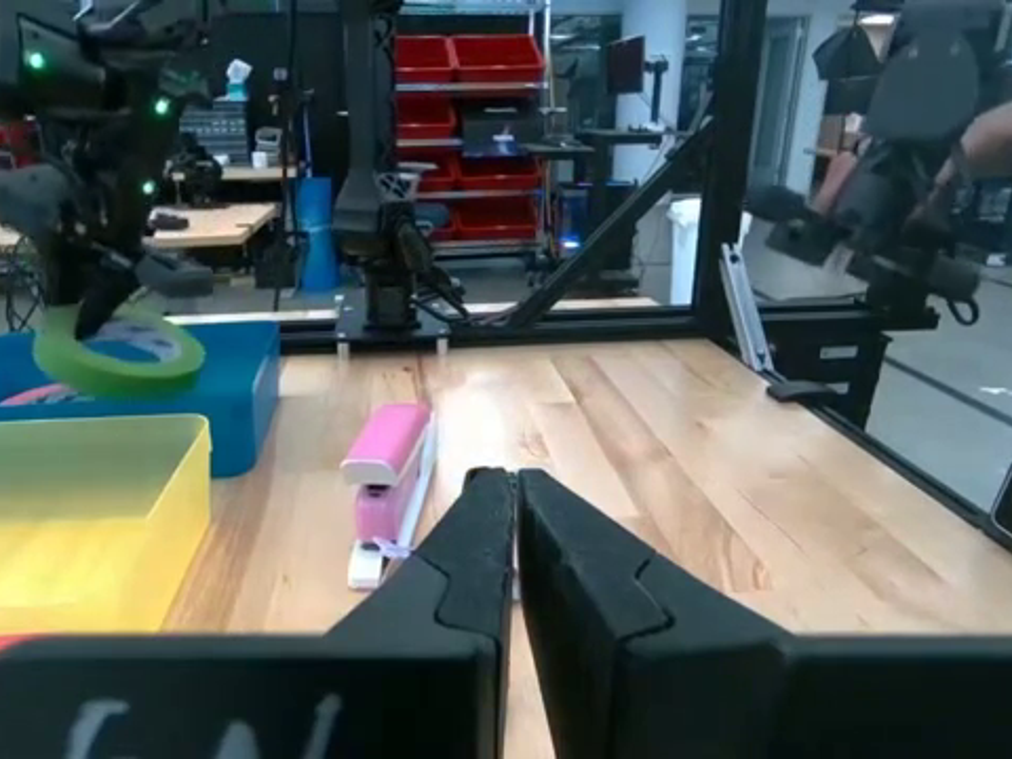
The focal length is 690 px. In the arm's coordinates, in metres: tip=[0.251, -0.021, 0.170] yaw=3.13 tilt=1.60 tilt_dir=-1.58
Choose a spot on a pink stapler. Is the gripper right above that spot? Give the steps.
Pink stapler: at (391, 460)
Spot straight below the gripper: below the picture
Gap right in the picture ≈ -0.043 m
Gap up in the picture ≈ 0.215 m
Picture right, in the arm's axes = (cos(yaw), sin(yaw)) = (cos(3.13), sin(3.13)) = (-1.000, 0.012)
Picture up, in the arm's axes = (-sin(yaw), cos(yaw)) = (-0.012, -1.000)
Move = gap right × picture right + gap up × picture up = -0.043 × (-1.000, 0.012) + 0.215 × (-0.012, -1.000) = (0.040, -0.216) m
Goal = tip + move = (0.251, -0.021) + (0.040, -0.216) = (0.291, -0.237) m
Length of the move = √(0.040² + (-0.216)²) = 0.220 m
Lined up (within 0.02 m)? 0.220 ≥ 0.02, so no
